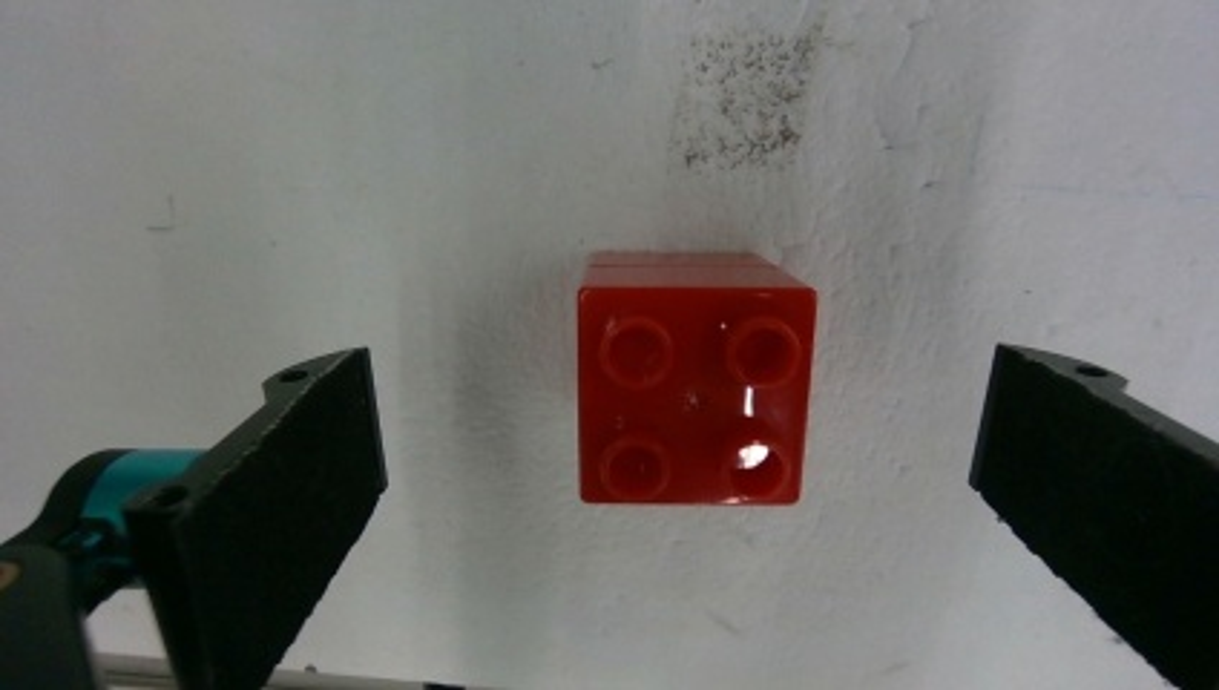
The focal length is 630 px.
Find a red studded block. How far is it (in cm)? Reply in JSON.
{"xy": [697, 383], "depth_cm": 8.1}
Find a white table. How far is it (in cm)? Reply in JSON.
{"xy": [291, 173], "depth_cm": 11.5}
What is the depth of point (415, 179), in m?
0.12
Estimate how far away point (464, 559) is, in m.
0.14
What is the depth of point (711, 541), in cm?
13.4
